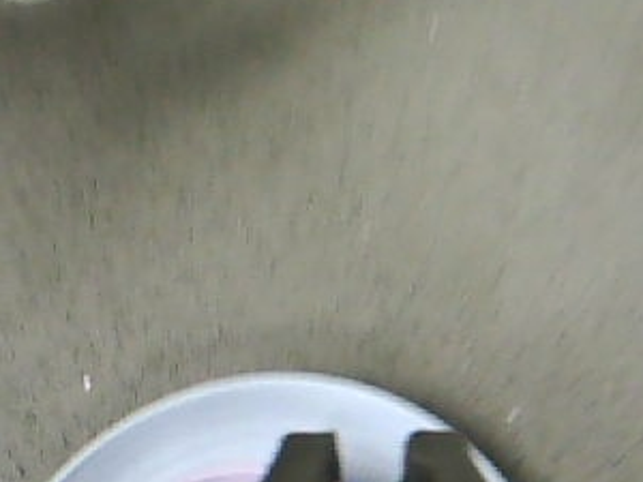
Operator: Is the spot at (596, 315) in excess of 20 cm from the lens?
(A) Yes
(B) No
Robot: (A) Yes
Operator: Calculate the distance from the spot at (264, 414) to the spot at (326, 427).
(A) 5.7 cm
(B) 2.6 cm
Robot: (B) 2.6 cm
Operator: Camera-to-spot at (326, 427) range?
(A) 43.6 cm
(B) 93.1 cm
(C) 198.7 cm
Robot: (A) 43.6 cm
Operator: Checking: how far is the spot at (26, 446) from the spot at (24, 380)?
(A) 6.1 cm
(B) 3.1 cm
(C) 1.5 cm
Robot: (B) 3.1 cm
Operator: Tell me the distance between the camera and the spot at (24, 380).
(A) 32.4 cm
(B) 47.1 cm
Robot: (B) 47.1 cm
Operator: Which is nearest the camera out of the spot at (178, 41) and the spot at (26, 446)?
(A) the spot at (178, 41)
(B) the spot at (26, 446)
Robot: (B) the spot at (26, 446)
